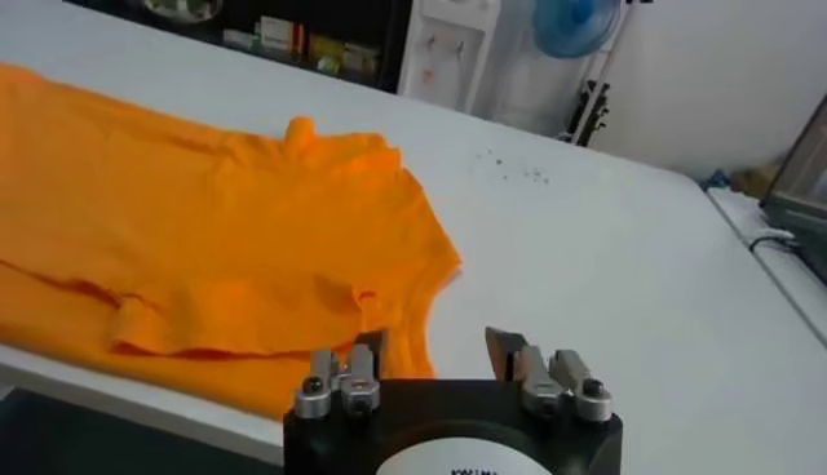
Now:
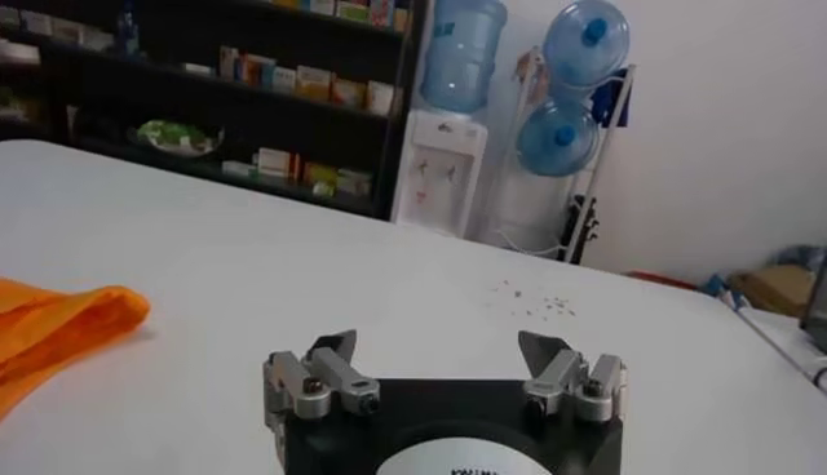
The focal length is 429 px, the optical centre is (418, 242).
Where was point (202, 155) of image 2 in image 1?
[201, 22]
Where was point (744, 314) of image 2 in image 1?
[712, 193]
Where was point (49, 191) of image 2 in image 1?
[60, 47]
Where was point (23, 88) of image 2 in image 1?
out of view
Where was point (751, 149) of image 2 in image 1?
[786, 33]
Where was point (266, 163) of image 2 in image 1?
[269, 33]
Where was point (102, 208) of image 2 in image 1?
[113, 66]
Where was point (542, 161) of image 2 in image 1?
[556, 40]
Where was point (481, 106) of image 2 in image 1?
out of view
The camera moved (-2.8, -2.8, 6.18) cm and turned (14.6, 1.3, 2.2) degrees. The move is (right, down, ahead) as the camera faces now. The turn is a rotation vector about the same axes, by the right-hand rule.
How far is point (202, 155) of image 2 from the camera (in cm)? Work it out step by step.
In image 1: (201, 22)
Lens distortion: small
Corrected for the turn = (201, 22) rotated by (-14.6, -1.3, -2.2) degrees = (203, 153)
Disparity in y = 153 − 155 = -2 px, too small to triangulate
Depth ≈ 189.7 cm
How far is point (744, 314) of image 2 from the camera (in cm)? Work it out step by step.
In image 1: (712, 193)
Lens distortion: small
Corrected for the turn = (712, 193) rotated by (-14.6, -1.3, -2.2) degrees = (698, 292)
Disparity in x = 698 − 744 = -46 px
Pixels from centre = 698 − 418 = 280 px
Depth = (focal length × move right − pixels from centre × move ahead) / disparity = (429 × (-2.8) − 280 × 6.18) / (-46) = (-1201.2 − 1730.4) / (-46) = -2931.6 / (-46) = 63.7 cm
